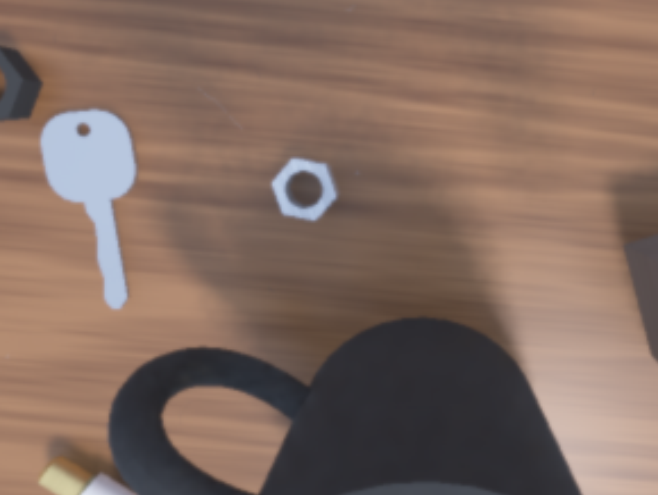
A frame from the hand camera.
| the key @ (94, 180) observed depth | 0.20 metres |
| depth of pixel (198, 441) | 0.22 metres |
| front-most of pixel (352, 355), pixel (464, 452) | Pixel (464, 452) |
